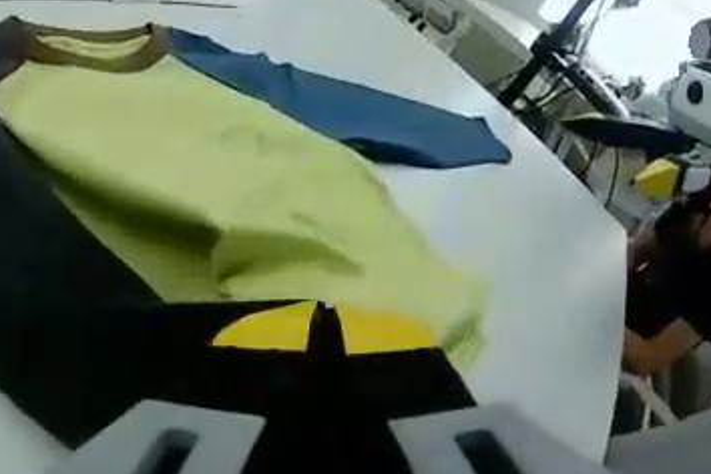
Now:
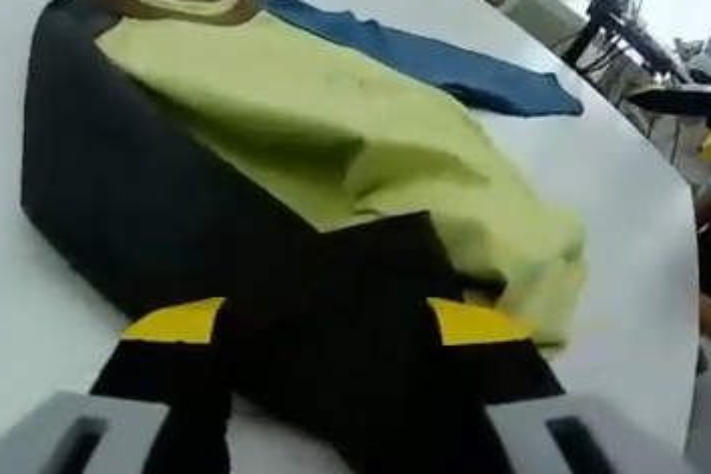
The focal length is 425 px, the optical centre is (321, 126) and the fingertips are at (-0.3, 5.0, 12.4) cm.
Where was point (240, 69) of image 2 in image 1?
[126, 126]
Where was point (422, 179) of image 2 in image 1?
[300, 253]
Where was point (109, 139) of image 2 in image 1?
out of view
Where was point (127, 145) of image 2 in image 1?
out of view
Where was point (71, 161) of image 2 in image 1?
out of view
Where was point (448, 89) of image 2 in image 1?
[353, 144]
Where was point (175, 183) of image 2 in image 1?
[36, 257]
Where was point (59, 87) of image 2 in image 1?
out of view
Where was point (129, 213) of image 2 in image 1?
out of view
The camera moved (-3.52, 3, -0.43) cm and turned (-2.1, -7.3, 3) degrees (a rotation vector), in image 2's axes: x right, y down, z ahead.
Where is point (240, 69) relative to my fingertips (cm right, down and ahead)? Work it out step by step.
Same point in image 1: (126, 126)
Lens distortion: too large to triangulate
Estimated depth ≈ 24.5 cm
Right of the camera = (x − centre x) × depth / focal length = (240 − 321) × 24.5 / 425 = -4.7 cm
Down from the camera = (y − centre y) × depth / focal length = (69 − 126) × 24.5 / 425 = -3.3 cm
From the fingertips = (right, down, depth) − fingertips = (-4.7, -3.3, 24.5) − (-0.3, 5.0, 12.4) = (-4.4, -8.3, 12.1) cm
Is that point where the fingertips would close? no
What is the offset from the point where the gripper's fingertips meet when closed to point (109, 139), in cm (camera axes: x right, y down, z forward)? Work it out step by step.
Same point in image 1: out of view, so can't triangulate
Estimated depth ≈ 16.2 cm
Right of the camera ≈ -8.9 cm
Down from the camera ≈ 0.6 cm
From the fingertips = (right, down, depth) − fingertips = (-8.9, 0.6, 16.2) − (-0.3, 5.0, 12.4) = (-8.6, -4.4, 3.8) cm
Is that point where the fingertips would close? no
